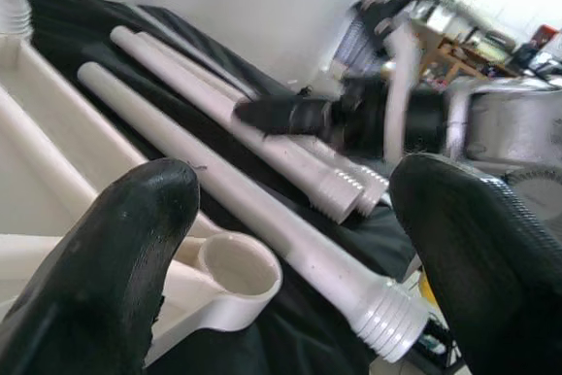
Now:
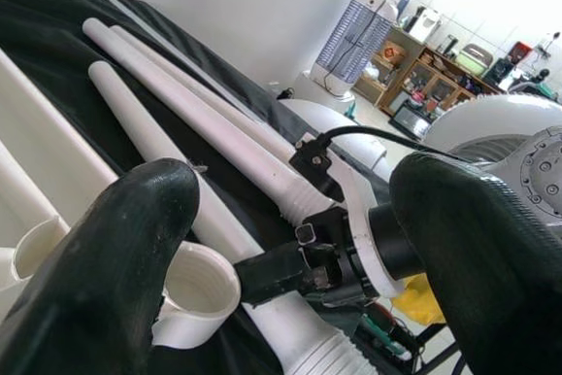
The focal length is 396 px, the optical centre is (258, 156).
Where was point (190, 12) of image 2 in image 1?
[209, 15]
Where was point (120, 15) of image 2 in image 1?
[145, 22]
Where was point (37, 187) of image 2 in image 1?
[88, 183]
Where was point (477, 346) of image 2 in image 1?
on the gripper
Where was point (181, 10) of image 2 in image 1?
[201, 14]
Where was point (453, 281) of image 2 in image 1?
on the gripper
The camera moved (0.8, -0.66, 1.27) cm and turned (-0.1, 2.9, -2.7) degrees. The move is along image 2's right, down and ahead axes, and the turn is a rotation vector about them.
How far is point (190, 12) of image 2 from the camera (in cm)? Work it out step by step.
Match in image 1: (209, 15)
Lens distortion: small
Corrected for the turn = (209, 15) rotated by (0.1, -2.9, 2.7) degrees = (195, 11)
Disparity in x = 195 - 190 = 5 px, too small to triangulate
Estimated depth ≈ 83.7 cm
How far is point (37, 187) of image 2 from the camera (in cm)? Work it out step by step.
Match in image 1: (88, 183)
Lens distortion: small
Corrected for the turn = (88, 183) rotated by (0.1, -2.9, 2.7) degrees = (63, 174)
Disparity in x = 63 - 37 = 26 px
Pixels from centre = 63 - 258 = -195 px
Depth = (focal length * move right - pixels from centre * move ahead) / disparity = (396 * 0.8 - (-195) * 1.27) / 26 = (316.8 - (-247.65)) / 26 = 564.45 / 26 = 21.7 cm
